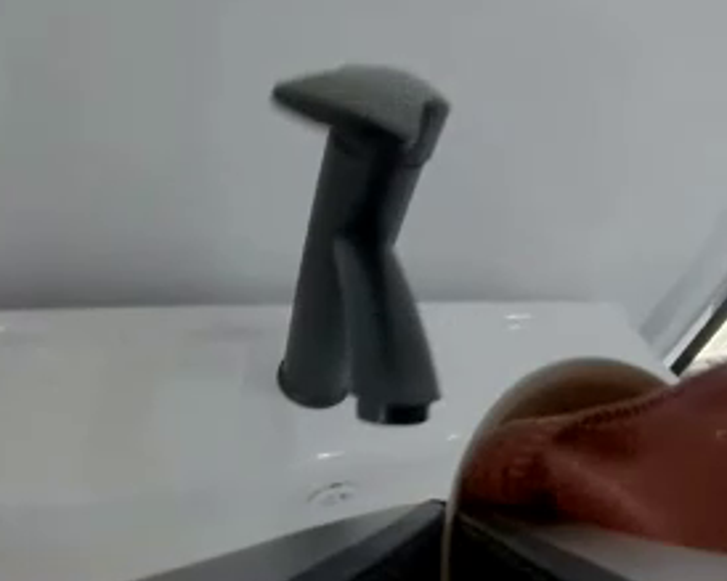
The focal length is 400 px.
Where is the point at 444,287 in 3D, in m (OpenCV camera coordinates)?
(0.069, -0.003, 0.339)

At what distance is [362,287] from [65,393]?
0.19 metres

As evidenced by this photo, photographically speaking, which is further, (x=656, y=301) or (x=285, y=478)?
(x=656, y=301)

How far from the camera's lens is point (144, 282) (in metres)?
0.27

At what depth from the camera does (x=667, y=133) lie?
11.31 inches

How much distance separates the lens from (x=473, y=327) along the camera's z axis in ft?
1.05

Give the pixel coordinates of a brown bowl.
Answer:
[569, 393]

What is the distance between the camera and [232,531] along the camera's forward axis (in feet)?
0.65

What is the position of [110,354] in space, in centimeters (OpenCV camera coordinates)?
(-15.5, 3.7, 22.8)

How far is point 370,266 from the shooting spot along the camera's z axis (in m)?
0.15

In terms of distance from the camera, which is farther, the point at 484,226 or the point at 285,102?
the point at 484,226

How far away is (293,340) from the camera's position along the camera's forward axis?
0.716 feet

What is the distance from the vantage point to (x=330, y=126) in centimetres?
7.5

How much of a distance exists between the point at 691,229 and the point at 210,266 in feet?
1.62

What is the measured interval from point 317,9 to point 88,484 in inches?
10.71

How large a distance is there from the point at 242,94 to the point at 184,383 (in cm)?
16.8

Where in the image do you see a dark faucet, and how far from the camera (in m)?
(356,258), 0.153 m

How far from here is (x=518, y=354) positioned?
12.37 inches
